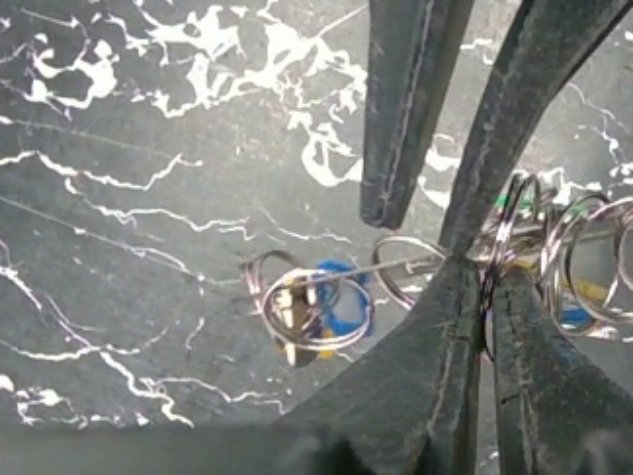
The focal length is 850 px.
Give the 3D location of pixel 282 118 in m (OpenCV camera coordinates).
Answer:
(-0.013, -0.050, 0.360)

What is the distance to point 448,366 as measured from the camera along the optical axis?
94mm

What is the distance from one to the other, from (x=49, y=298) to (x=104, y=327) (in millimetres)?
28

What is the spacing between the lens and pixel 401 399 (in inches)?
3.33

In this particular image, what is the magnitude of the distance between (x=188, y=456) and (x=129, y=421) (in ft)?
1.140

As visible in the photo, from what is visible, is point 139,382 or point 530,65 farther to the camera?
point 139,382

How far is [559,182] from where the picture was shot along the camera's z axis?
31.9 centimetres

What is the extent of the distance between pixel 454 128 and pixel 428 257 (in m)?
0.053

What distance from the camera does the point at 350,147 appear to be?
349 mm

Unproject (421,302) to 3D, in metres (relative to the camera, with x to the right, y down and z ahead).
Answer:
(0.015, 0.009, 0.119)

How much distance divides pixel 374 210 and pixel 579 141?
0.212m

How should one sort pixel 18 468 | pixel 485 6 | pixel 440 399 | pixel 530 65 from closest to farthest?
pixel 18 468, pixel 440 399, pixel 530 65, pixel 485 6

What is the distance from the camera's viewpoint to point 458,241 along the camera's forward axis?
0.436ft

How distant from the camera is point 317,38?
358 millimetres

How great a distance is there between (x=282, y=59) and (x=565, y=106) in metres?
0.121

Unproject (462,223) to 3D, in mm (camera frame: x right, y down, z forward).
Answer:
(22, -2, 128)

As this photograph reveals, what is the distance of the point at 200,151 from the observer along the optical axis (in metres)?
0.370

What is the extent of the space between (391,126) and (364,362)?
0.122ft

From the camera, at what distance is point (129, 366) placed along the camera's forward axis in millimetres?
372

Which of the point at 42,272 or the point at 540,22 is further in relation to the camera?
the point at 42,272

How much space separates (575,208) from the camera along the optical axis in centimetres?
30.7

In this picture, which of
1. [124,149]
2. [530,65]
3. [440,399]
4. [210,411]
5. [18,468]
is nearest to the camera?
[18,468]
